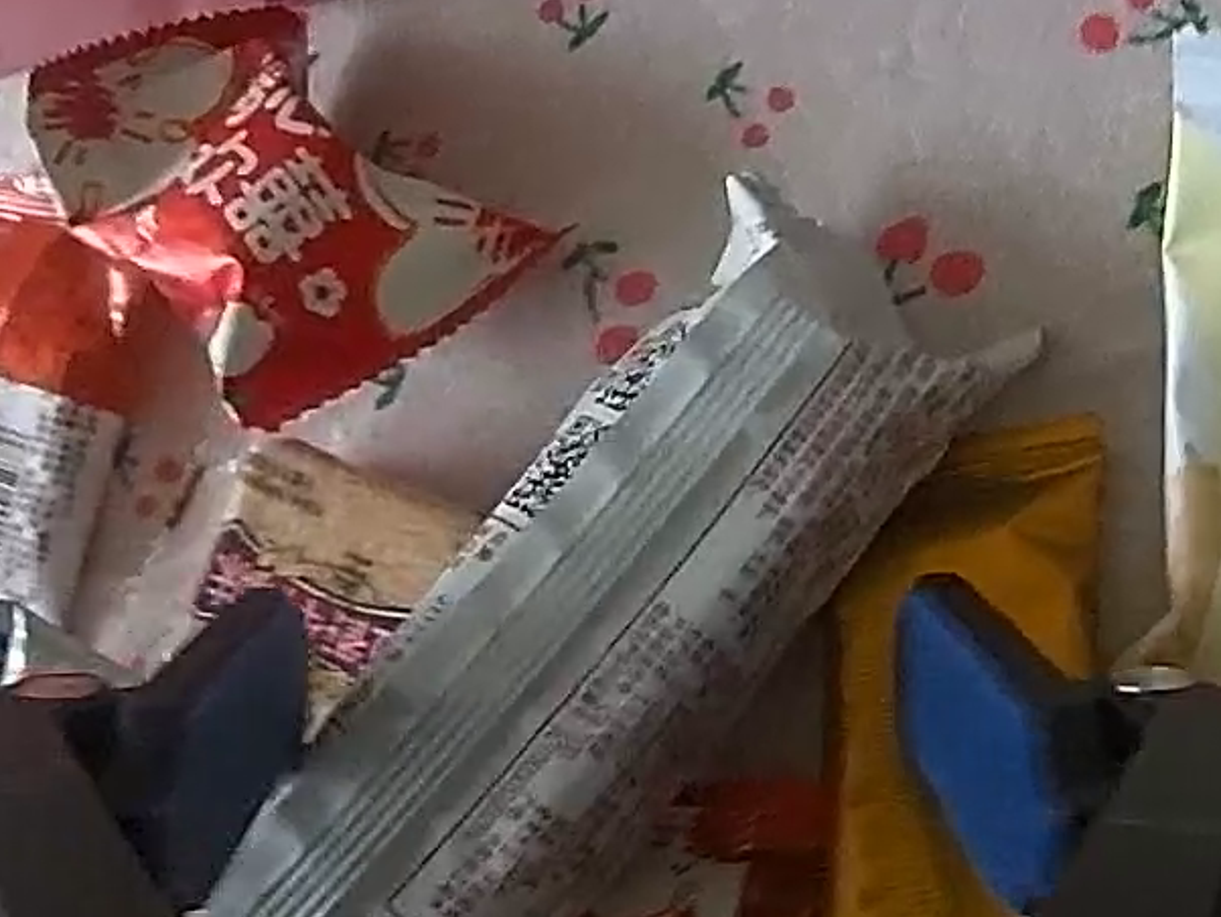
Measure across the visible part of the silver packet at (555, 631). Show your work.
Real span: about 3.3 cm
Endpoints: (461, 561), (711, 748)
Apparent span = sqrt((711 - 461)^2 + (748 - 561)^2) = 312 px
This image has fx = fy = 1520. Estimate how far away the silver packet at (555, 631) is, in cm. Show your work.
Distance from the camera = focal length * real span / apparent span = 1520 * 3.3 / 312 = 16.1 cm
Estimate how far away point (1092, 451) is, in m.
0.167
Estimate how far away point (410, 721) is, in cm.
14.5
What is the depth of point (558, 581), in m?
0.152
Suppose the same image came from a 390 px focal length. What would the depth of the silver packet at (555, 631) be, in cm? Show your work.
Distance from the camera = focal length * real span / apparent span = 390 * 3.3 / 312 = 4.1 cm
